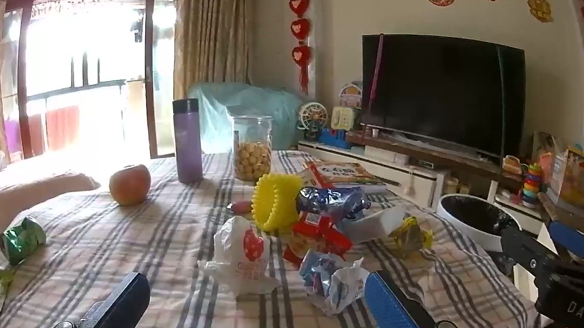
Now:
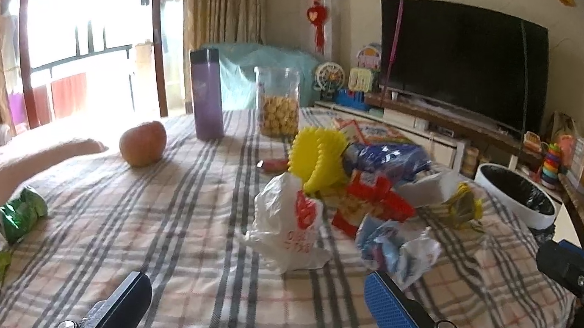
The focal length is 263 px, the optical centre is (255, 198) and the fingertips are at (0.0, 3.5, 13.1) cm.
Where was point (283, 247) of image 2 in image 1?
[234, 275]
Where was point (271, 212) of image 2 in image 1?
[224, 247]
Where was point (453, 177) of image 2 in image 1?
[397, 213]
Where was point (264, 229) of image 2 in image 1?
[220, 260]
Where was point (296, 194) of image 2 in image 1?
[245, 233]
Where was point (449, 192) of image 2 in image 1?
[392, 227]
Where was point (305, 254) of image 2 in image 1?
[255, 281]
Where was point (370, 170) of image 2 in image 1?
[316, 211]
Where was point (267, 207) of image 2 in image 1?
[222, 243]
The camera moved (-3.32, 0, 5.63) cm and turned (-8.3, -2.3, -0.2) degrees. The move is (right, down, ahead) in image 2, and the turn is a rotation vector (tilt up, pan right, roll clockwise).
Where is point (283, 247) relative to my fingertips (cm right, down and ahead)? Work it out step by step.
Match in image 1: (234, 275)
Lens distortion: small
With the camera's turn undone = (234, 275) rotated by (8.3, 2.3, 0.2) degrees = (245, 235)
Shift in x = 245 - 283 = -38 px
Pixels from centre = 245 - 255 = -10 px
Depth = (focal length × move right - pixels from centre × move ahead) / shift = (263 × (-3.32) - (-10) × 5.63) / (-38) = (-873.16 - (-56.3)) / (-38) = -816.86 / (-38) = 21.5 cm
Right of the camera = (x - centre x) × depth / focal length = (283 - 255) × 21.5 / 263 = 2.3 cm
Down from the camera = (y - centre y) × depth / focal length = (247 - 198) × 21.5 / 263 = 4.0 cm
Offset = (right, down, depth) - fingertips = (2.3, 4.0, 21.5) - (0.0, 3.5, 13.1) = (2.3, 0.5, 8.4) cm
If I closed now, would that point be between the fingertips? no
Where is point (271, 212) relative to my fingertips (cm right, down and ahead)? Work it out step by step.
Match in image 1: (224, 247)
Lens distortion: small
With the camera's turn undone = (224, 247) rotated by (8.3, 2.3, 0.2) degrees = (235, 208)
Shift in x = 235 - 271 = -36 px
Pixels from centre = 235 - 255 = -20 px
Depth = (focal length × move right - pixels from centre × move ahead) / shift = (263 × (-3.32) - (-20) × 5.63) / (-36) = (-873.16 - (-112.6)) / (-36) = -760.56 / (-36) = 21.1 cm
Right of the camera = (x - centre x) × depth / focal length = (271 - 255) × 21.1 / 263 = 1.3 cm
Down from the camera = (y - centre y) × depth / focal length = (212 - 198) × 21.1 / 263 = 1.1 cm
Offset = (right, down, depth) - fingertips = (1.3, 1.1, 21.1) - (0.0, 3.5, 13.1) = (1.3, -2.4, 8.0) cm
If I closed now, would that point be between the fingertips? no
